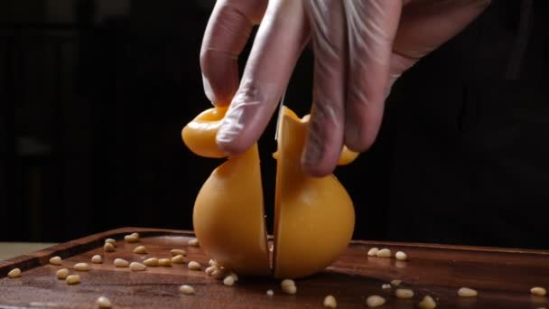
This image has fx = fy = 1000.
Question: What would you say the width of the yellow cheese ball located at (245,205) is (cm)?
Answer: It measures about 9 centimetres.

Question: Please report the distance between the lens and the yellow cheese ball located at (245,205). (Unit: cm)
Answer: 50 centimetres from the camera.

